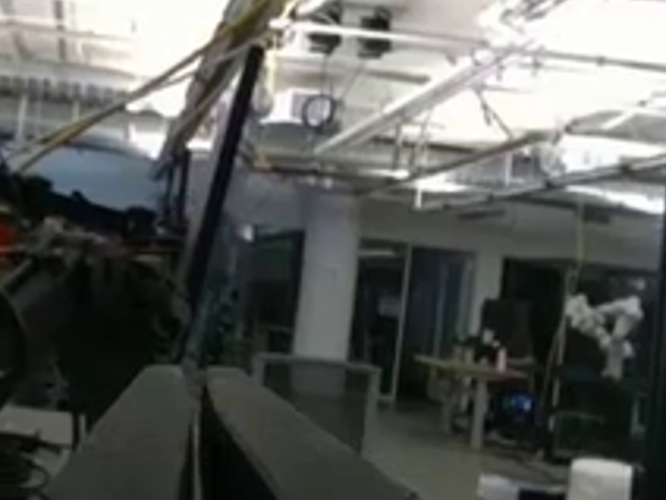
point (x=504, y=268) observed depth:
5.62 m.
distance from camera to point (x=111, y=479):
0.08 m.
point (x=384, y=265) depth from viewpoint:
5.52 m.
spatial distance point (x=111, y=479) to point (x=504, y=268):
5.61 m.
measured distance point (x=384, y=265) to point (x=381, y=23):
1.25 m.
